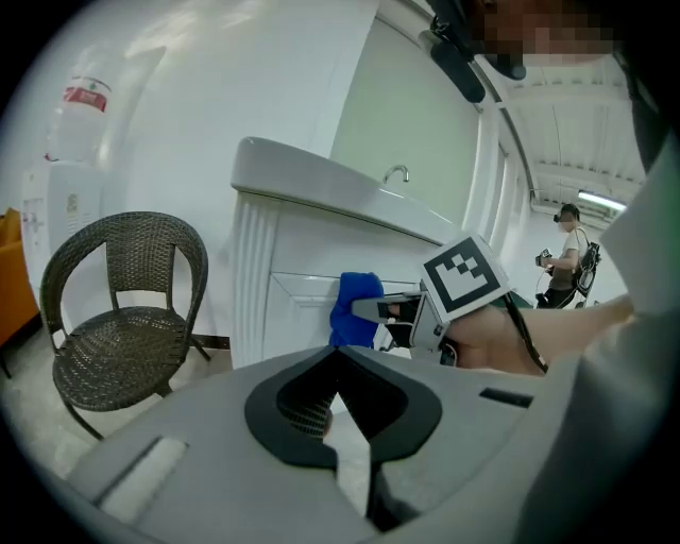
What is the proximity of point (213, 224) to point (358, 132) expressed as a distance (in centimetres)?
94.0

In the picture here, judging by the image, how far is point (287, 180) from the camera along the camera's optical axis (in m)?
0.136

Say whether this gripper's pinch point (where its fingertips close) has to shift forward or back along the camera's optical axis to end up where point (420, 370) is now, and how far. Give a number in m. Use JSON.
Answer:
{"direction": "back", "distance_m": 0.039}

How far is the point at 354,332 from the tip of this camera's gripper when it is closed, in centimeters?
13.9

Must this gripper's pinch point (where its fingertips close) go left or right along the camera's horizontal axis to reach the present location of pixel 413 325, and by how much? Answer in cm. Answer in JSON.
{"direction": "right", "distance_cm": 6.9}

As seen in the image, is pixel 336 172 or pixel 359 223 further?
pixel 359 223

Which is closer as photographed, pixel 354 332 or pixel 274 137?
pixel 354 332

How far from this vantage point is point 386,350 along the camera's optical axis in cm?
36.5

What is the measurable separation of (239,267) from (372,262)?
7.59 inches

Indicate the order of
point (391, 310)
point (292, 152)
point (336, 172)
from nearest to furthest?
point (292, 152)
point (336, 172)
point (391, 310)

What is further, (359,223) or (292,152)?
(359,223)

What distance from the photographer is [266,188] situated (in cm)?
13.1

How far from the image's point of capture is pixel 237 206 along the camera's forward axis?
15.2 cm

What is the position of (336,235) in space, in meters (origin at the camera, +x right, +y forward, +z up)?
(-0.004, 0.215, 0.045)

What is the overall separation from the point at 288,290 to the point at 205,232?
61.5 cm

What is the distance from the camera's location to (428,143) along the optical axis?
101.0 centimetres

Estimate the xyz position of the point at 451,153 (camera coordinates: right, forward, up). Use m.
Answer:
(1.050, 1.133, 1.079)

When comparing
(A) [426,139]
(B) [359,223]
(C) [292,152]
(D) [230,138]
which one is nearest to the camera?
(C) [292,152]

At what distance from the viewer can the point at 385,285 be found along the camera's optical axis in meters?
0.291

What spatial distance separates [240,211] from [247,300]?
11.0cm

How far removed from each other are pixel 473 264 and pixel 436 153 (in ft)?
5.053

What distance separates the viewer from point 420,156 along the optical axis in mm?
1020

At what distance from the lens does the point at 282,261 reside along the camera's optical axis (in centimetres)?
19.6

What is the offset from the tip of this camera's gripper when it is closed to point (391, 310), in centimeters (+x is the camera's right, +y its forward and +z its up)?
(5.3, 6.7, 0.4)

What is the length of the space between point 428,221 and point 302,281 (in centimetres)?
22.6

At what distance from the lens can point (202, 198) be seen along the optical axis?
504 mm

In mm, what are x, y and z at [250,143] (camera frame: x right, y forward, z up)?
(-79, 111, 111)
